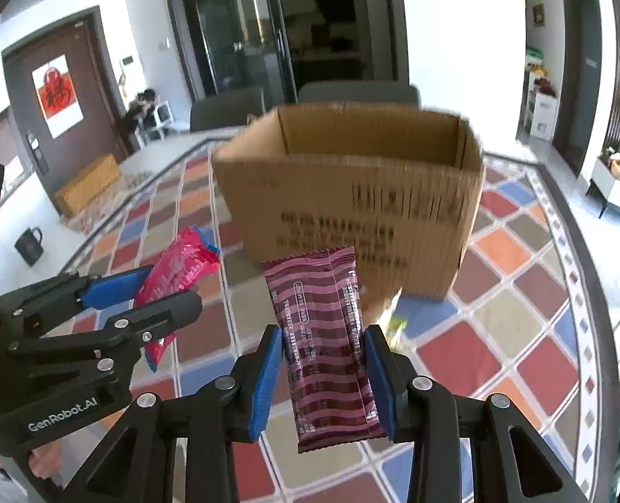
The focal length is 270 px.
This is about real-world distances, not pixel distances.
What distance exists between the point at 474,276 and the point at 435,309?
69 millimetres

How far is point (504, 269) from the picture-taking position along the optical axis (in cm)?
26.4

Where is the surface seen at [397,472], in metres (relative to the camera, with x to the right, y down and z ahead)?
(0.065, 0.168, 0.148)

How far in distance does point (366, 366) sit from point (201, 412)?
2.73 inches

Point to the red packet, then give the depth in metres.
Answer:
[174, 282], 0.131 metres

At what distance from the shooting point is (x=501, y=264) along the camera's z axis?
0.884 ft

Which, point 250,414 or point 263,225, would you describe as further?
point 263,225

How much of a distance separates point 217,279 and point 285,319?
9.27 inches

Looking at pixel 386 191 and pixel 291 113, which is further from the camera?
pixel 291 113

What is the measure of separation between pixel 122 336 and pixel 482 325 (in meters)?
0.28

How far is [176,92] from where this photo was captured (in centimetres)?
168.3

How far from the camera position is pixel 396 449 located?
0.16 m

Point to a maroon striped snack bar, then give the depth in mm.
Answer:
[326,343], 113 mm

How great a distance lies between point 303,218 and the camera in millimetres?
237

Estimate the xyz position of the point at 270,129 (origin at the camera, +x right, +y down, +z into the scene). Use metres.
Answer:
(-0.050, -0.152, 0.311)

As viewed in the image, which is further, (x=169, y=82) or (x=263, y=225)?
(x=169, y=82)

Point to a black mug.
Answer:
(29, 242)

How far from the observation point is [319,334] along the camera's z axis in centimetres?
11.5

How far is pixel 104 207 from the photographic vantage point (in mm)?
610

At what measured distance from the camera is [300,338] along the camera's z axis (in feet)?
0.38
